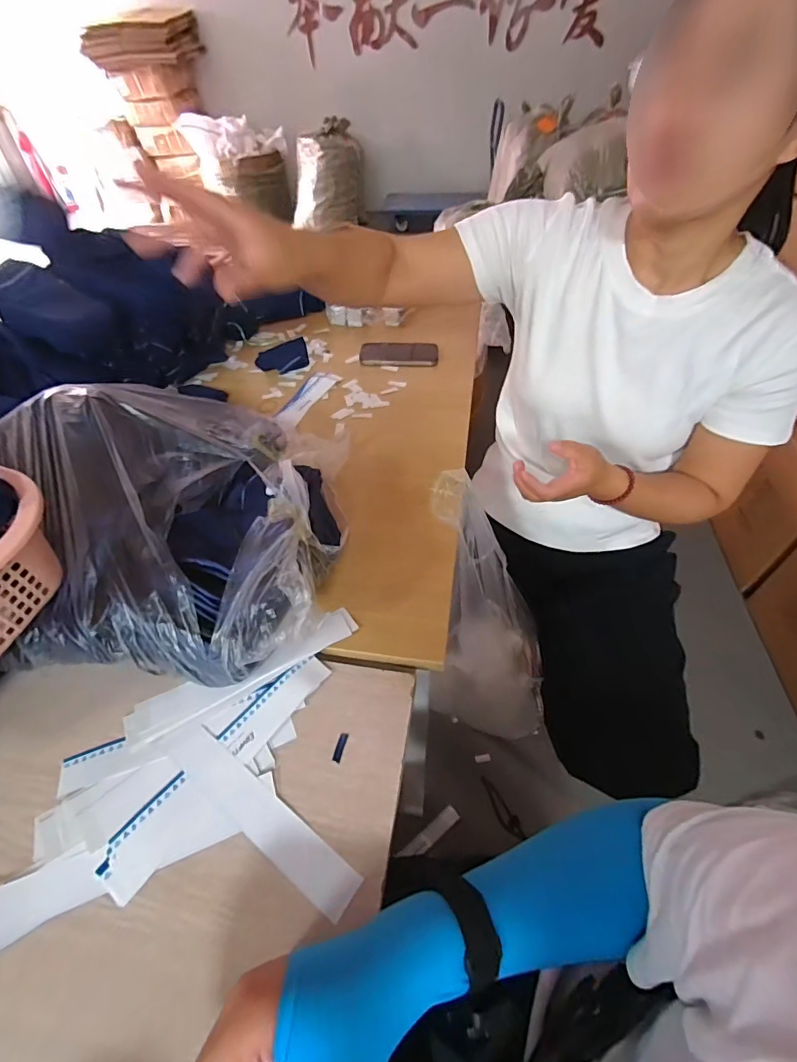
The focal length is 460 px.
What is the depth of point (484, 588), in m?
0.62
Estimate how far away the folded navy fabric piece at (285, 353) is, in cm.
85.5
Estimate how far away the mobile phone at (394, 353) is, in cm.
87.9
